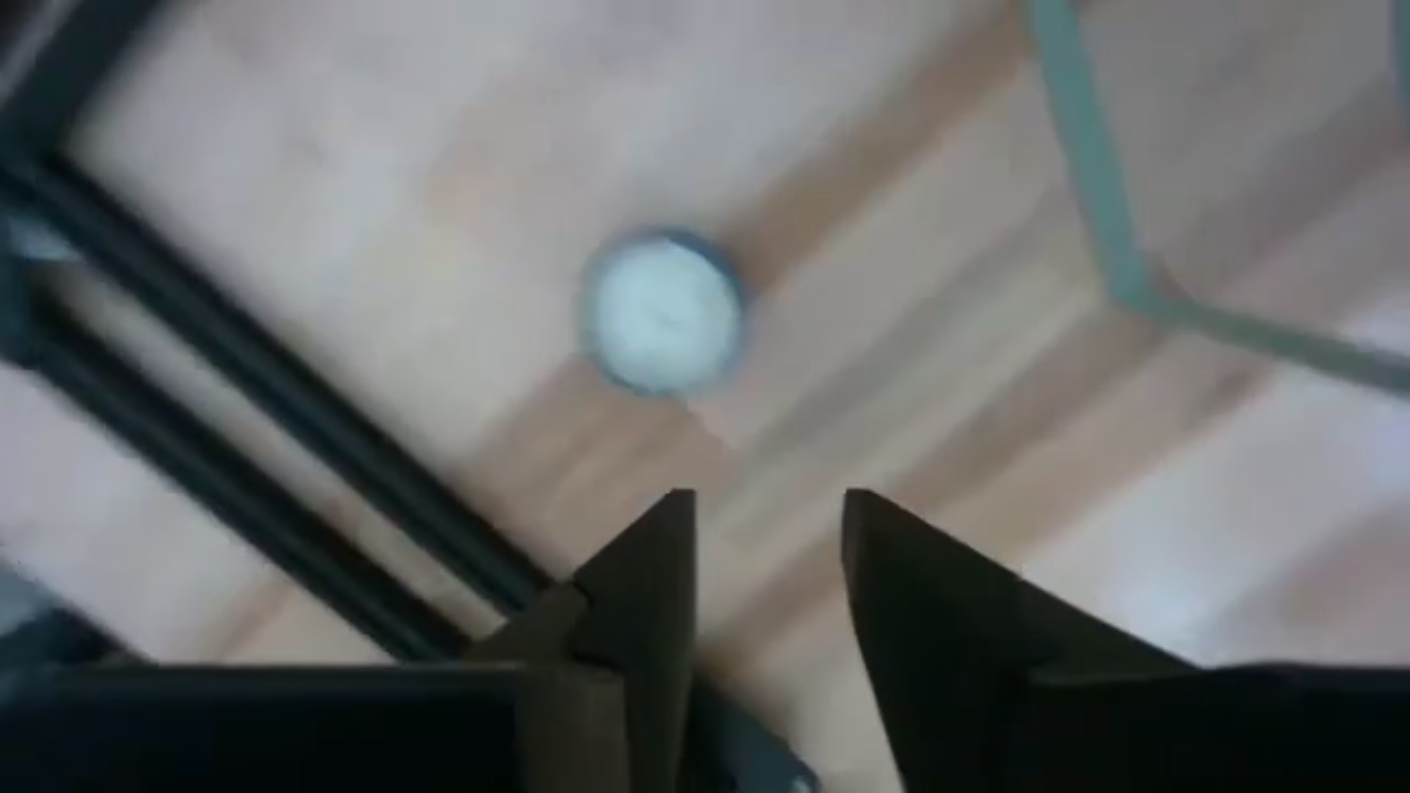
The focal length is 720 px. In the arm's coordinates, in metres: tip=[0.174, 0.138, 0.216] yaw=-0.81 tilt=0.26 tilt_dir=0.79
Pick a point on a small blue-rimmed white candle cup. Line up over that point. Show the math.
Small blue-rimmed white candle cup: pixel (664, 294)
Going straight down, the gripper lands at: (738, 408)
Error right in the picture ≈ -0.030 m
Error up in the picture ≈ 0.048 m
Picture right, in the arm's axes = (cos(yaw), sin(yaw)) = (cos(-0.81), sin(-0.81)) = (0.689, -0.724)
Picture up, in the arm's axes = (-sin(yaw), cos(yaw)) = (0.724, 0.689)
Move = error right × picture right + error up × picture up = -0.030 × (0.689, -0.724) + 0.048 × (0.724, 0.689) = (0.014, 0.055) m
Target = tip + move = (0.174, 0.138) + (0.014, 0.055) = (0.188, 0.193) m
Length of the move = √(0.014² + 0.055²) = 0.057 m
Lined up before moving (within 0.02 m)? 0.057 ≥ 0.02, so no
